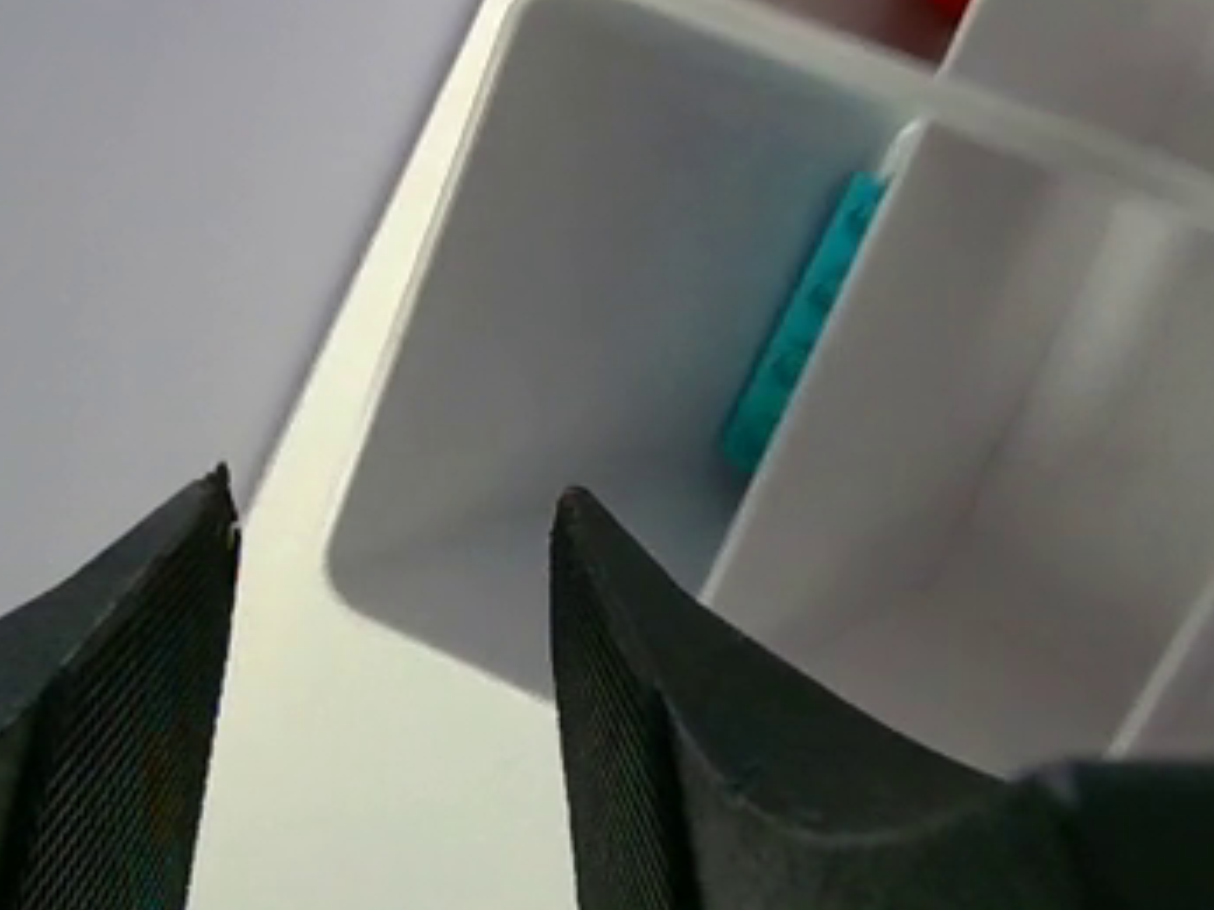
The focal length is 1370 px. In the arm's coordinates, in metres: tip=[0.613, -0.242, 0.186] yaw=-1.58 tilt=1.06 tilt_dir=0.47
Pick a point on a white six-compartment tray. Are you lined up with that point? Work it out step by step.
White six-compartment tray: at (1170, 442)
Where the gripper would land if lowered straight down: (927, 442)
Error right in the picture ~ 0.044 m
Error up in the picture ~ 0.002 m
Picture right, in the arm's axes = (cos(yaw), sin(yaw)) = (cos(-1.58), sin(-1.58)) = (-0.009, -1.000)
Picture up, in the arm's axes = (-sin(yaw), cos(yaw)) = (1.000, -0.009)
Move = error right * picture right + error up * picture up = 0.044 * (-0.009, -1.000) + 0.002 * (1.000, -0.009) = (0.002, -0.044) m
Target = tip + move = (0.613, -0.242) + (0.002, -0.044) = (0.615, -0.286) m
Length of the move = sqrt(0.002**2 + (-0.044)**2) = 0.044 m
Lined up (within 0.02 m)? 0.044 >= 0.02, so no
